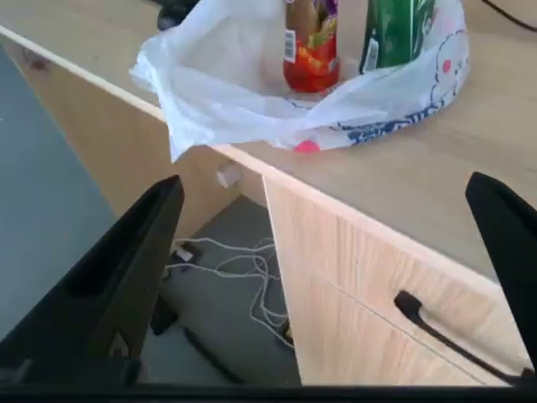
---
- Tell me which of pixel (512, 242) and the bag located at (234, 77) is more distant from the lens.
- the bag located at (234, 77)
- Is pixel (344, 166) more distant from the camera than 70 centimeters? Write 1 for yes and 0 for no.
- 0
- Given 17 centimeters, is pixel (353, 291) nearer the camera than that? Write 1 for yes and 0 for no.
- 0
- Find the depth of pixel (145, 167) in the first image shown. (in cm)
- 122.7 centimeters
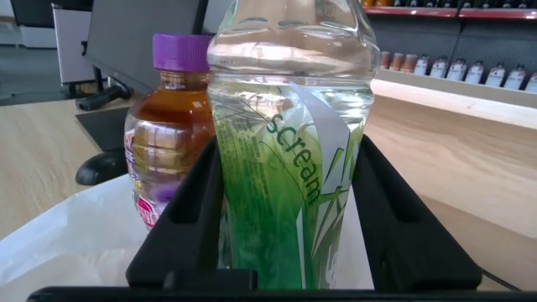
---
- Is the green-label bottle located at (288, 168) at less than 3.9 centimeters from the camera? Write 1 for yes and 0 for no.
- 0
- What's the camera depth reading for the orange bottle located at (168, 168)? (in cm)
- 13.0 centimeters
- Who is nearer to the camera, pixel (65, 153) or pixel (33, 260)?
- pixel (33, 260)
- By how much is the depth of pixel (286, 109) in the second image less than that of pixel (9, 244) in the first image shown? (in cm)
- 158.9 centimeters
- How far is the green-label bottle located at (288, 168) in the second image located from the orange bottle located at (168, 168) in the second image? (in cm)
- 6.7 centimeters
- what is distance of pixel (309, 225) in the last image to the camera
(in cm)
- 9.9 centimeters
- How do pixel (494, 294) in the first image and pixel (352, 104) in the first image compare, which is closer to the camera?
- pixel (494, 294) in the first image
